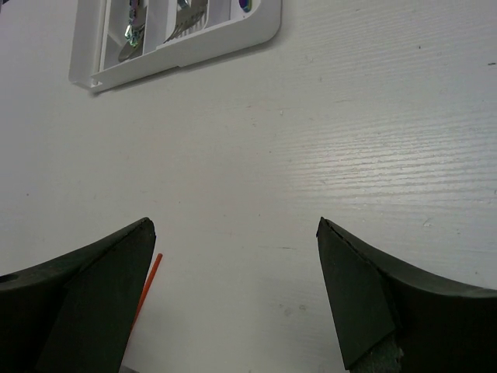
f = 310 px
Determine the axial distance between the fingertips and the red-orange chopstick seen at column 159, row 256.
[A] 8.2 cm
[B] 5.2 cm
[A] 8.2 cm
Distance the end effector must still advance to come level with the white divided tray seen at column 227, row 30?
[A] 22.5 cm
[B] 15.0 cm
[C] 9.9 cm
[A] 22.5 cm
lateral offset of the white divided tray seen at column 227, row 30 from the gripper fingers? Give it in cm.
1.6 cm to the left
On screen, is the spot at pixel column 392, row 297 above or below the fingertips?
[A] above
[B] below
[B] below
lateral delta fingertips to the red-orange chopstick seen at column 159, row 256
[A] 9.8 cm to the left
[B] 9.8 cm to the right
[A] 9.8 cm to the left
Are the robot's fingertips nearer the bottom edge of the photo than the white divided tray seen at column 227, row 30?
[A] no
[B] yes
[B] yes
